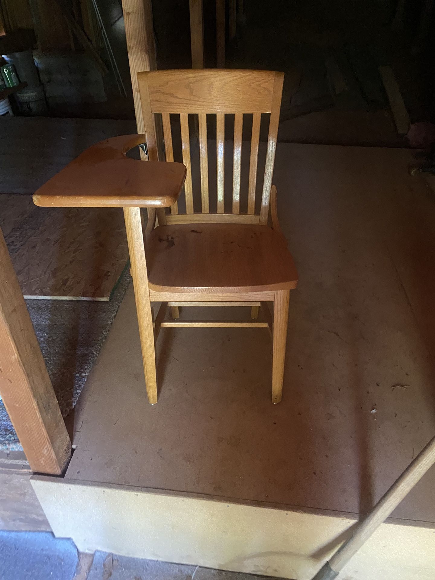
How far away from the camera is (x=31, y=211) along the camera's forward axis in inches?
93.4

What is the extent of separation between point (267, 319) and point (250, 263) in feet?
0.85

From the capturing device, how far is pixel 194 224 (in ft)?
4.47

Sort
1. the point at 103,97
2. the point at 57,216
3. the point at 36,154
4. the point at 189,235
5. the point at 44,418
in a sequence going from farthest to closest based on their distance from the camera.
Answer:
the point at 103,97
the point at 36,154
the point at 57,216
the point at 189,235
the point at 44,418

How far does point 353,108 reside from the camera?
172 inches

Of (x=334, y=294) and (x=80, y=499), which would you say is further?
(x=334, y=294)

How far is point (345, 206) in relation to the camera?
244 centimetres

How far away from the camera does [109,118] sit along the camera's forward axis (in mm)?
4594

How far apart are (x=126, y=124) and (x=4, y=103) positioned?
197cm

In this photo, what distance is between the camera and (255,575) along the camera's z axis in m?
1.28

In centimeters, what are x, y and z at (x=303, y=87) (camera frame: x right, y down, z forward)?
(110, -257, 494)

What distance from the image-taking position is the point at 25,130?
12.2ft

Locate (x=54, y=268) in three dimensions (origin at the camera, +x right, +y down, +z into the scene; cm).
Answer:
(-81, -11, 193)

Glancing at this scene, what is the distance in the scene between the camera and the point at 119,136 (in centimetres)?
117

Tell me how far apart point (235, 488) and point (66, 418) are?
23.0 inches

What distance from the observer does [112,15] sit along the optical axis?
5.36 meters

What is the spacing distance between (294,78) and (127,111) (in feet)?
7.18

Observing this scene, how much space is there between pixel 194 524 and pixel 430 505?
2.14 feet

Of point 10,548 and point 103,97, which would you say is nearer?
point 10,548

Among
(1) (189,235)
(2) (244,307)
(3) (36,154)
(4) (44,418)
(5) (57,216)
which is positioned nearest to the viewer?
(4) (44,418)

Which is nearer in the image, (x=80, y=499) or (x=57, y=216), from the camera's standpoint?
(x=80, y=499)

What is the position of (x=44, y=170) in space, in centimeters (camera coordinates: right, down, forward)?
(-131, -90, 295)

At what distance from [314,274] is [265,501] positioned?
109 centimetres
